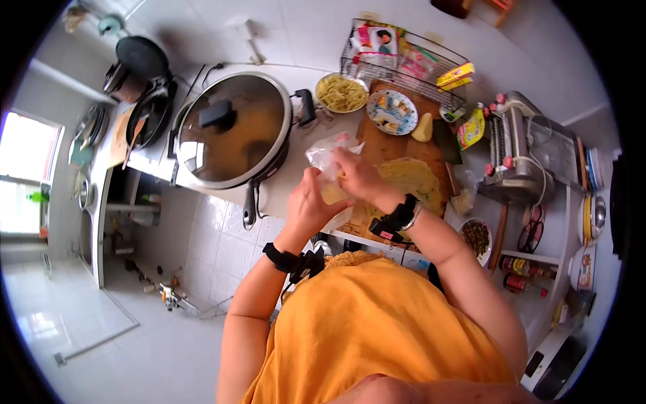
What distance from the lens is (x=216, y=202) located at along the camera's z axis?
4.944ft

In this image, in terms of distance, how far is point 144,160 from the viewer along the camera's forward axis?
826mm

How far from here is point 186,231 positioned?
58.37 inches

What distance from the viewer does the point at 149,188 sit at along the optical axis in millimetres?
1350

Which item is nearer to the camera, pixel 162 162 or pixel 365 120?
pixel 365 120

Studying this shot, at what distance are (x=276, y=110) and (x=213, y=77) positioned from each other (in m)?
0.507

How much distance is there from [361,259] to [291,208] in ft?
0.643

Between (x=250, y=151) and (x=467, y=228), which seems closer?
(x=250, y=151)

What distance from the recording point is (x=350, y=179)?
14.19 inches

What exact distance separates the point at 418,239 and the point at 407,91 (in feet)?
1.791

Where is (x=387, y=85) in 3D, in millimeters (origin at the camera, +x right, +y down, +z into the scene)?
(274, -442, 615)

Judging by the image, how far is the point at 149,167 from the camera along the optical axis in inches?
32.13

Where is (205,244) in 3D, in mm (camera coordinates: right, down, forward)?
(-835, 290, 1452)

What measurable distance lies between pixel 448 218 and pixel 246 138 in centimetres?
70.3

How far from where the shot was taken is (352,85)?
0.637 metres

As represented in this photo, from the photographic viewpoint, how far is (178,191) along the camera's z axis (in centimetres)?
144.8

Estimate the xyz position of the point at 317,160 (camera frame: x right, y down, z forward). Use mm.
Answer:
(12, -101, 432)

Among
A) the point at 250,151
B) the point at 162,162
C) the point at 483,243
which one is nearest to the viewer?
the point at 250,151

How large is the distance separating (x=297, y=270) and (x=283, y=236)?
7.4 cm

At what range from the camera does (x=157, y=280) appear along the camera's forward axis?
1253 millimetres

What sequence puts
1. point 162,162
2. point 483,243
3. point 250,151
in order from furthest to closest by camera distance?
point 162,162, point 483,243, point 250,151

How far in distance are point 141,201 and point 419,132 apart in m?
2.021
